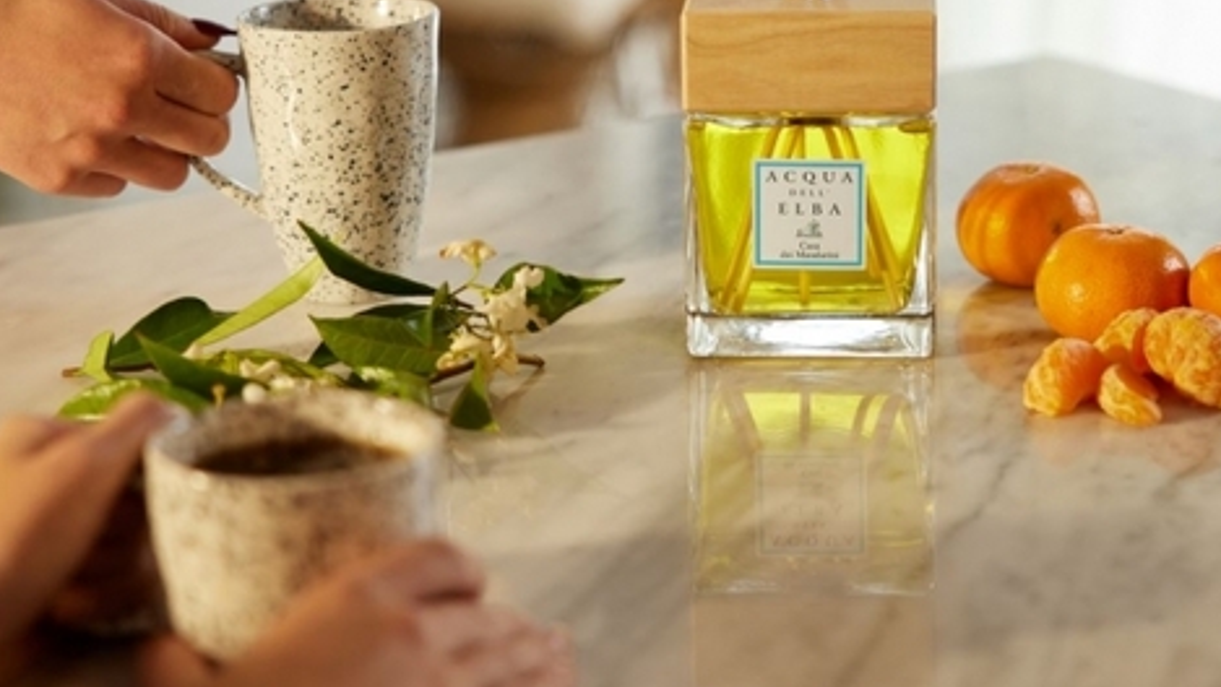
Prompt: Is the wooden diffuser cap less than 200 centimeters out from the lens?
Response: Yes

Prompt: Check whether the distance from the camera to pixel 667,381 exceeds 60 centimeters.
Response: Yes

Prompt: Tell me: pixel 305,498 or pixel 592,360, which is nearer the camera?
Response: pixel 305,498

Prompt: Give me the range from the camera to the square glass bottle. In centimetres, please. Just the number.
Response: 115.1

